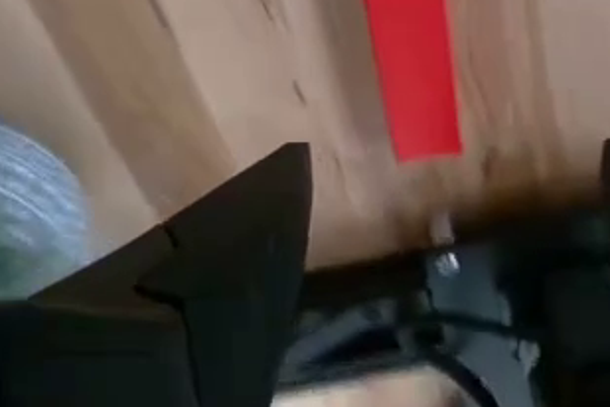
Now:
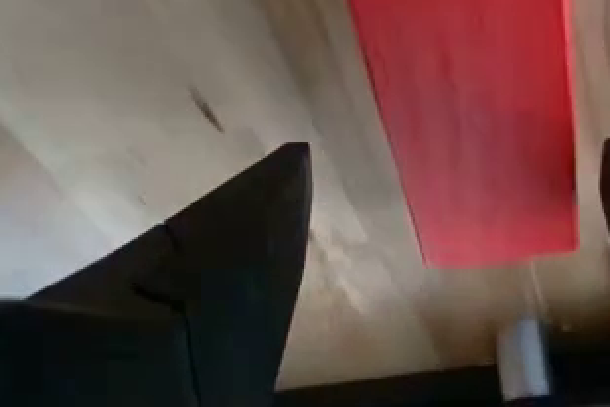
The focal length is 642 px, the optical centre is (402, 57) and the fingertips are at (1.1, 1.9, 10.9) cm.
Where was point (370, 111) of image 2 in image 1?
[373, 94]
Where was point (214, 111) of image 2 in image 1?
[304, 95]
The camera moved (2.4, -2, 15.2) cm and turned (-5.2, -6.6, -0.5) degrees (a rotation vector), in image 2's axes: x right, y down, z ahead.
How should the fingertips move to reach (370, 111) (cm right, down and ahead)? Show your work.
In image 1: (373, 94)
Lens distortion: small
Corrected for the turn = (373, 94) rotated by (5.2, 6.6, 0.5) degrees = (447, 36)
Parallax in x = 447 - 370 = 77 px
Pixels from centre = 447 - 402 = 45 px
Depth = (focal length * move right - pixels from centre * move ahead) / parallax = (642 * 2.4 - 45 * 15.2) / 77 = (1540.8 - 684) / 77 = 856.8 / 77 = 11.1 cm
Right of the camera = (x - centre x) * depth / focal length = (370 - 402) * 11.1 / 642 = -0.6 cm
Down from the camera = (y - centre y) * depth / focal length = (111 - 57) * 11.1 / 642 = 0.9 cm
From the fingertips = (right, down, depth) - fingertips = (-0.6, 0.9, 11.1) - (1.1, 1.9, 10.9) = (-1.7, -1.0, 0.2) cm
Would closing now pinch that exact spot? yes
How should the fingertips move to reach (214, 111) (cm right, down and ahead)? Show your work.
In image 1: (304, 95)
Lens distortion: small
Corrected for the turn = (304, 95) rotated by (5.2, 6.6, 0.5) degrees = (379, 36)
Parallax in x = 379 - 214 = 165 px
Pixels from centre = 379 - 402 = -23 px
Depth = (focal length * move right - pixels from centre * move ahead) / parallax = (642 * 2.4 - (-23) * 15.2) / 165 = (1540.8 - (-349.6)) / 165 = 1890.4 / 165 = 11.5 cm
Right of the camera = (x - centre x) * depth / focal length = (214 - 402) * 11.5 / 642 = -3.4 cm
Down from the camera = (y - centre y) * depth / focal length = (111 - 57) * 11.5 / 642 = 1.0 cm
From the fingertips = (right, down, depth) - fingertips = (-3.4, 1.0, 11.5) - (1.1, 1.9, 10.9) = (-4.5, -0.9, 0.6) cm
Would closing now pinch that exact spot? maybe
